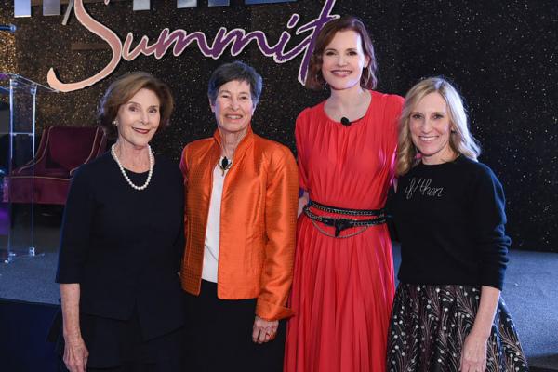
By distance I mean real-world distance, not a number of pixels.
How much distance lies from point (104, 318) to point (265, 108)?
455cm

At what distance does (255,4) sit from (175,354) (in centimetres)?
496

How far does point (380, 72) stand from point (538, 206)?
2.07 meters

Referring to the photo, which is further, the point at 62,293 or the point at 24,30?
the point at 24,30

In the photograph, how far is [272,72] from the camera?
6020 millimetres

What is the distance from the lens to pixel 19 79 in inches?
165

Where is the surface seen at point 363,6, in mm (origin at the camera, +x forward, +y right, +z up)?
(5684, 868, 1855)

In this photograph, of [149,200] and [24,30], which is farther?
[24,30]

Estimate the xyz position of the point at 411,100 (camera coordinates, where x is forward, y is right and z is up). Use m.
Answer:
(1.80, 0.43, 0.28)

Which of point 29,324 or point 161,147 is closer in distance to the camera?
point 29,324

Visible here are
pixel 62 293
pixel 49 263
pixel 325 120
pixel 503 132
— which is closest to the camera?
pixel 62 293

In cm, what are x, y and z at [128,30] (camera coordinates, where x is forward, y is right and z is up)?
(662, -180, 187)

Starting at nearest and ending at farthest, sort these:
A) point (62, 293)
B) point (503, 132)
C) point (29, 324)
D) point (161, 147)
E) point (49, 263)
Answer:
point (62, 293)
point (29, 324)
point (49, 263)
point (503, 132)
point (161, 147)

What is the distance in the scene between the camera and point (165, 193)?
69.4 inches

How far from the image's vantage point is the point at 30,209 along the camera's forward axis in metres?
4.56

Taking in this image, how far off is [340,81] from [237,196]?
60 centimetres

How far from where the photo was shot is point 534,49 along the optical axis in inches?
211

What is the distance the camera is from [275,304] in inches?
71.1

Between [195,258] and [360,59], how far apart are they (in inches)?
37.2

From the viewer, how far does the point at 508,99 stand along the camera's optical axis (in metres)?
5.45

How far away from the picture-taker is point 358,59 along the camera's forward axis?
2.04 meters

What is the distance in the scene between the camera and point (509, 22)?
5.38 meters

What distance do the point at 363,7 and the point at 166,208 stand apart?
4.54m
